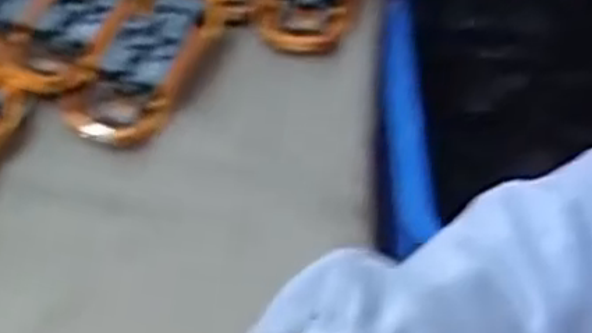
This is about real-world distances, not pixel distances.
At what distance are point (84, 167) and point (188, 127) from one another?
0.216 ft

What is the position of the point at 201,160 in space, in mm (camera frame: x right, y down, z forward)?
(-54, -3, 522)

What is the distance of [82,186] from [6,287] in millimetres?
77

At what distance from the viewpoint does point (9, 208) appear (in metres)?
0.475

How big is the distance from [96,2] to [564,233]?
336 millimetres

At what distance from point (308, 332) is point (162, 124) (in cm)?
21.4

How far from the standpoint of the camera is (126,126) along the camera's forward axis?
0.528m

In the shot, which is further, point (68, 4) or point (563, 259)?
point (68, 4)

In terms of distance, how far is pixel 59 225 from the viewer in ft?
1.550

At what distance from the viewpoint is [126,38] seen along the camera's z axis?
1.807ft

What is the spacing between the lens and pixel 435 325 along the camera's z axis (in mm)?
337

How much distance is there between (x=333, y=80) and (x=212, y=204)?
4.65 inches

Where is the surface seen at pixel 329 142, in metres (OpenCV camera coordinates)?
(0.018, -0.014, 0.542)

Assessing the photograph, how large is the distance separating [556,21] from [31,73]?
498mm

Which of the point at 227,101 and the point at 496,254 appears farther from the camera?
the point at 227,101

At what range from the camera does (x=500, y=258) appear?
1.198 ft

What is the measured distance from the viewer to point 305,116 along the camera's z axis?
54.6 centimetres

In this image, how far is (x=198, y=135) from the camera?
52.8cm

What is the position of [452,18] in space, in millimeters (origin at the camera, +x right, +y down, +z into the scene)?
(129, -125, 819)

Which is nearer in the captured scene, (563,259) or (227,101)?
(563,259)

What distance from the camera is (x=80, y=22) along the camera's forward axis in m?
0.562
